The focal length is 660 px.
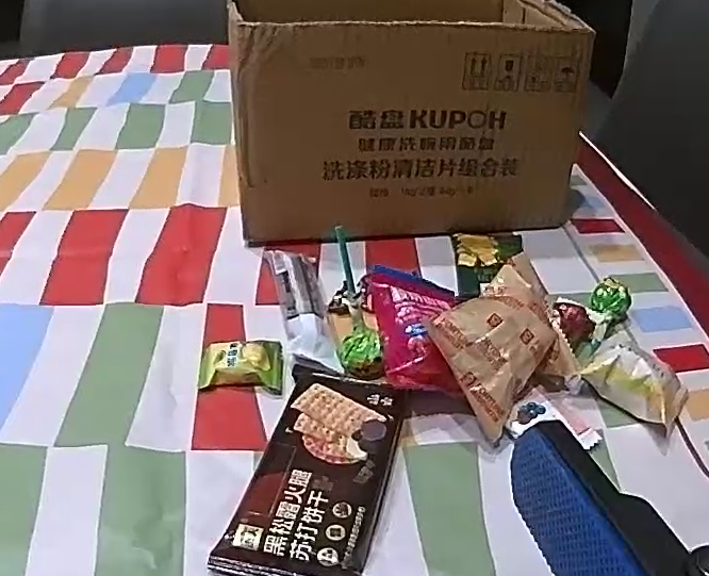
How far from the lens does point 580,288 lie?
41.2cm

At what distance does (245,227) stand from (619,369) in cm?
24.7

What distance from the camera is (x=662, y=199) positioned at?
89.6 centimetres

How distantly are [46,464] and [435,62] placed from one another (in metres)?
0.306

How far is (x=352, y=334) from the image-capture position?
338 millimetres

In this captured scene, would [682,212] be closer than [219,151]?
No

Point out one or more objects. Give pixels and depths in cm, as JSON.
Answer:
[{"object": "dark cracker packet", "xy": [314, 486], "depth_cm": 26.4}, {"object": "cloth-covered table", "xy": [37, 283], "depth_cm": 38.3}, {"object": "open cardboard box", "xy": [410, 113], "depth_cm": 39.0}]

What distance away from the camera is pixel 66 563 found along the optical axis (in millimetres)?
235

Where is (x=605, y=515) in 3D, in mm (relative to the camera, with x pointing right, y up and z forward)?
(36, -32, 84)

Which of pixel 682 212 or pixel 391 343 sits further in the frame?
pixel 682 212

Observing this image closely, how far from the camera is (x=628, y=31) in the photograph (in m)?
2.660

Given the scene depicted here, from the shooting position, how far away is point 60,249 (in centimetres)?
41.6

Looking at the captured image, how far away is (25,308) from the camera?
0.363 m

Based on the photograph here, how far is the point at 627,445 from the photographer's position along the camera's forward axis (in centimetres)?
30.8

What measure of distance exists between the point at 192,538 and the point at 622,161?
0.910 metres

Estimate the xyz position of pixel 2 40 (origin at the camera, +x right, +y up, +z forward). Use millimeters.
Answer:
(-1937, 1383, 3088)

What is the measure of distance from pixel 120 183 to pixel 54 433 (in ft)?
0.855

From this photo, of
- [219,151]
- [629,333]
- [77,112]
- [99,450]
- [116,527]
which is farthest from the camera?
[77,112]
